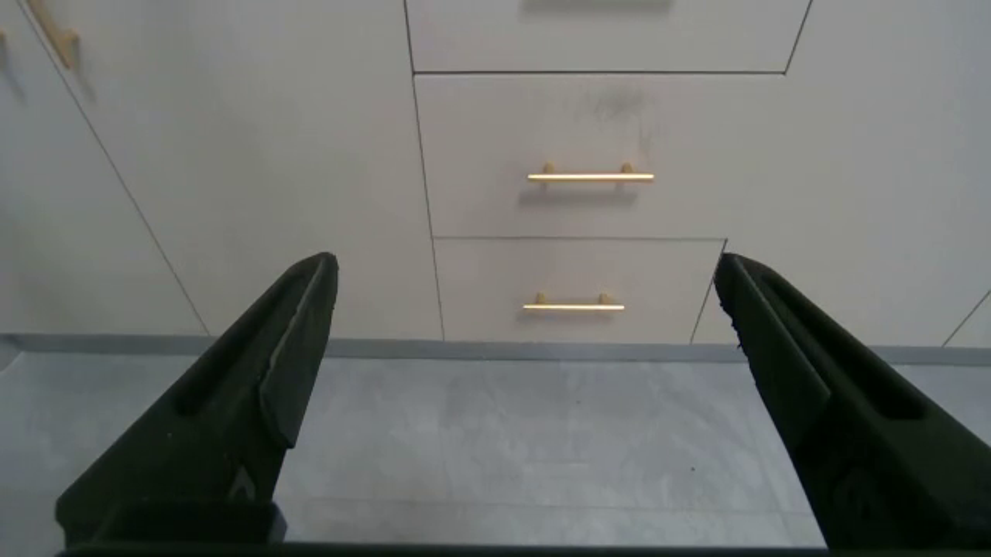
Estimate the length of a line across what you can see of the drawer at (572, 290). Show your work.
Actual span ≈ 39.5 cm
Edge pixels: (440, 289), (704, 291)
Span in pixels = √((704 - 440)² + (291 - 289)²) = 264 px
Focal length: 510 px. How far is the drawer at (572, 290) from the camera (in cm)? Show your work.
Distance = focal length × actual span / span in pixels = 510 × 39.5 / 264 = 76.3 cm
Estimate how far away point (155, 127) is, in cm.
59.1
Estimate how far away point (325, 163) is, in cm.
60.7
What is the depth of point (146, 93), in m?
0.56
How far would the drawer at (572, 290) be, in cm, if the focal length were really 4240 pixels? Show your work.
Distance = focal length × actual span / span in pixels = 4240 × 39.5 / 264 = 634.4 cm
